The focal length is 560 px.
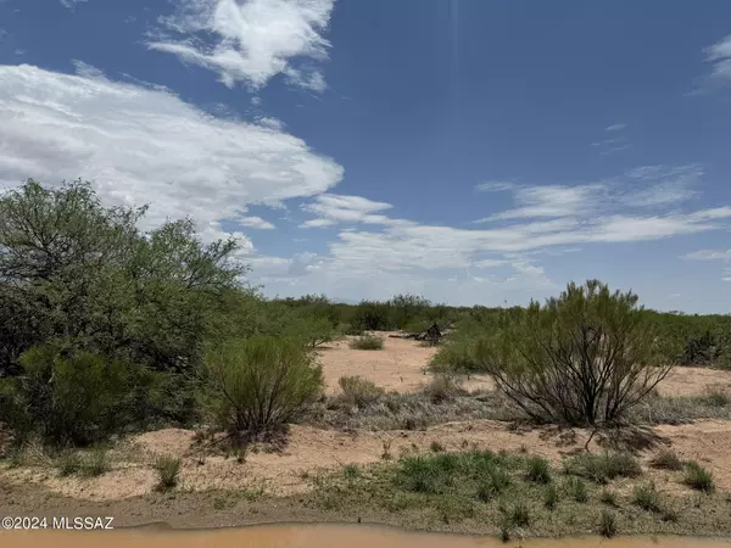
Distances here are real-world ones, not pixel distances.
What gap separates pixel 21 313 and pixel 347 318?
33.4m

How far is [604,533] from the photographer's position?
6547mm

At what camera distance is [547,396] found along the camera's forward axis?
11.7 m

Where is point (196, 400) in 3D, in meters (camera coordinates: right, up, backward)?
(-3.34, -2.50, -11.08)

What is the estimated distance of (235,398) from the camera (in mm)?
10039

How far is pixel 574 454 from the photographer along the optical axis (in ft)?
30.9

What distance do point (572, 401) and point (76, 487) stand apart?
29.7 ft

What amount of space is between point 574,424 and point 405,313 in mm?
34779

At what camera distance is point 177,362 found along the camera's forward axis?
1202 cm

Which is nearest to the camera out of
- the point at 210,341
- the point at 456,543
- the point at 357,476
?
the point at 456,543

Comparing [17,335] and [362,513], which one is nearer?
[362,513]

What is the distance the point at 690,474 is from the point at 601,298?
147 inches

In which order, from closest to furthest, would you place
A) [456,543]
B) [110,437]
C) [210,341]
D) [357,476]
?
[456,543] < [357,476] < [110,437] < [210,341]

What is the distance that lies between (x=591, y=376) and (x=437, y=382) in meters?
4.36

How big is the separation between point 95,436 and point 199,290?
4.22 m

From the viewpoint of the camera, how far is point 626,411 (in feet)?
38.9

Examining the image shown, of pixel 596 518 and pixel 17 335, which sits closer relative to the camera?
pixel 596 518

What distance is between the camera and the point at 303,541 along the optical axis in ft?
21.6

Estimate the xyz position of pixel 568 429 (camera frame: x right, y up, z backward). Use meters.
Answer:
(3.93, -3.01, -10.83)

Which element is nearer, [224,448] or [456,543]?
[456,543]

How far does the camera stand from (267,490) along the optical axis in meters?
7.79

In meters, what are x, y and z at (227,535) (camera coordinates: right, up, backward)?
(-1.64, -3.10, -6.63)

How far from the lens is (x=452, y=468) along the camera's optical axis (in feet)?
27.6
